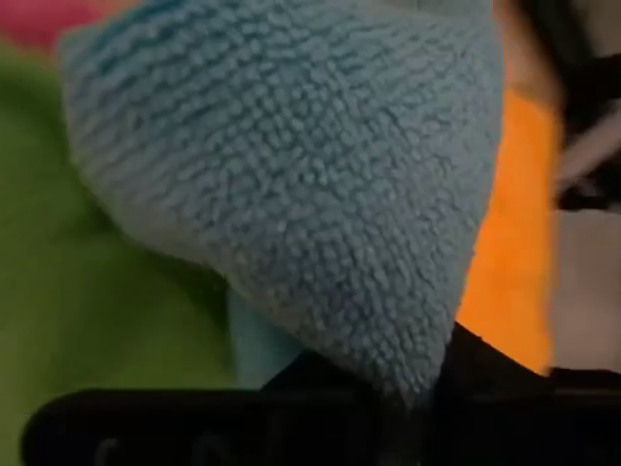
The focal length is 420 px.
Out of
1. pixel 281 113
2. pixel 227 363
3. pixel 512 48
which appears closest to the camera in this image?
pixel 281 113

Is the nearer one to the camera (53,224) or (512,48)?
(53,224)

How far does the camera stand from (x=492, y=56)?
0.075 metres

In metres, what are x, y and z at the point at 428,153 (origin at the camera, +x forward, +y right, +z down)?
(0.070, 0.020, -0.014)

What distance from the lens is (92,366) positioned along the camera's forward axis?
101 mm

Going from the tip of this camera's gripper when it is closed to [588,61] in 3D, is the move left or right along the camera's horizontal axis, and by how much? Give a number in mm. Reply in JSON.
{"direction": "right", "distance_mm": 255}

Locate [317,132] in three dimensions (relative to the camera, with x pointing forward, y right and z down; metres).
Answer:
(0.067, 0.001, -0.016)

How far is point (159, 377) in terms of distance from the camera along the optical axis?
111mm

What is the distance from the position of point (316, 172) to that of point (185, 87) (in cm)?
2.4

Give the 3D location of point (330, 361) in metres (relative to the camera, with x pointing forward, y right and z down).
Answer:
(0.066, 0.003, 0.020)

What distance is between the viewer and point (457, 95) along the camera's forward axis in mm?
72

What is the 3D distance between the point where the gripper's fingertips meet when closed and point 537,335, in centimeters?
29.9

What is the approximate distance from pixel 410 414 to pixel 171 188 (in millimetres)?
56

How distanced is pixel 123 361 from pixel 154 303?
16 millimetres

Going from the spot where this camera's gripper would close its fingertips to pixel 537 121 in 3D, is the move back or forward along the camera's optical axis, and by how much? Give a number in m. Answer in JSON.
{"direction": "forward", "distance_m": 0.223}

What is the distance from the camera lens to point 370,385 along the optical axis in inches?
2.73

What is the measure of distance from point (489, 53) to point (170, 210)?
0.209 ft

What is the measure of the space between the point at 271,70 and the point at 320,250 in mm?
29

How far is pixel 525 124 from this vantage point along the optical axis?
1.048 ft

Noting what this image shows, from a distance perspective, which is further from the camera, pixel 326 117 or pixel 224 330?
pixel 224 330

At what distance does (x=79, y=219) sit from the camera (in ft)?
0.340

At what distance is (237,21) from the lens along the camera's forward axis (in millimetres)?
64

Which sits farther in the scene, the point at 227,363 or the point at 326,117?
the point at 227,363

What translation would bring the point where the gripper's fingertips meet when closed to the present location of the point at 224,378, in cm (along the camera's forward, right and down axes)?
(1.6, -4.5, 2.2)

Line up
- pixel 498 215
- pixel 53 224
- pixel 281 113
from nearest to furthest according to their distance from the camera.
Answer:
pixel 281 113
pixel 53 224
pixel 498 215

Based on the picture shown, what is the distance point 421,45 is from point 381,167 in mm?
22

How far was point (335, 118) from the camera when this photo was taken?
0.067 meters
